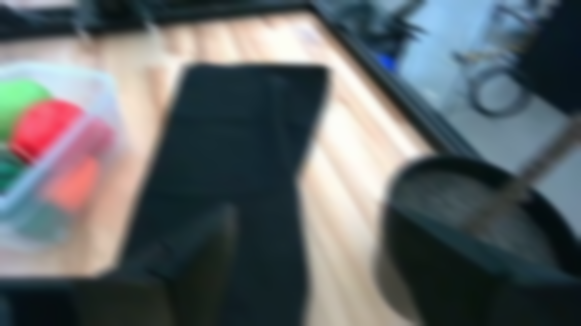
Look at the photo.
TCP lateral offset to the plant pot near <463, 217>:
right by 112 mm
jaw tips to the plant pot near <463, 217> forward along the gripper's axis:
85 mm
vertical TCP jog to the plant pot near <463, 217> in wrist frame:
down by 51 mm
